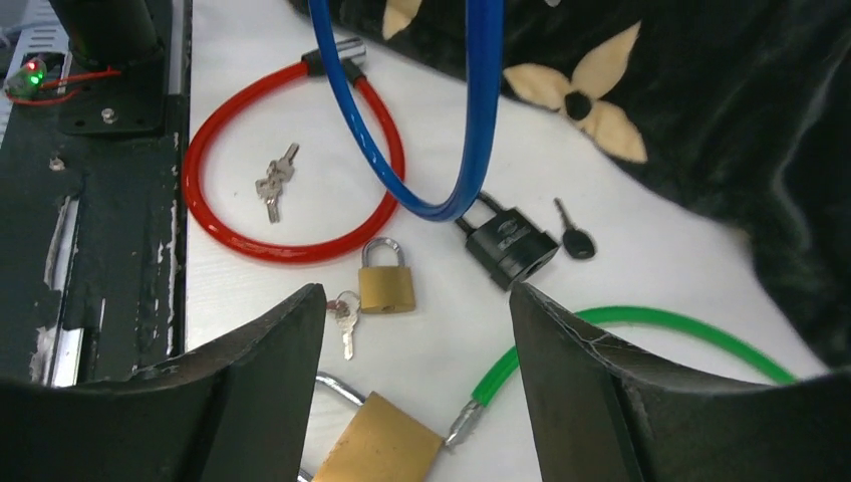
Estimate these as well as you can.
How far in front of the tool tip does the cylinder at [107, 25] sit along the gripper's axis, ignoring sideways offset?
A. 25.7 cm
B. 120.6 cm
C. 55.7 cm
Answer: A.
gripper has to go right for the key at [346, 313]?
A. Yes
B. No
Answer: B.
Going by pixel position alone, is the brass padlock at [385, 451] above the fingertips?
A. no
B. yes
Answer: A.
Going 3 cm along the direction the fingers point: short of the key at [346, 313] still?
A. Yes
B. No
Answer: A.
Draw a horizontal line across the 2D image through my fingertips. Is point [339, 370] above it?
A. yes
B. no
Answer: B.
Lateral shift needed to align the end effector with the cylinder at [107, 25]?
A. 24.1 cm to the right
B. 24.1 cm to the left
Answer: B.
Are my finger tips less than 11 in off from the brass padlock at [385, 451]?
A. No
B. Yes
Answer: B.
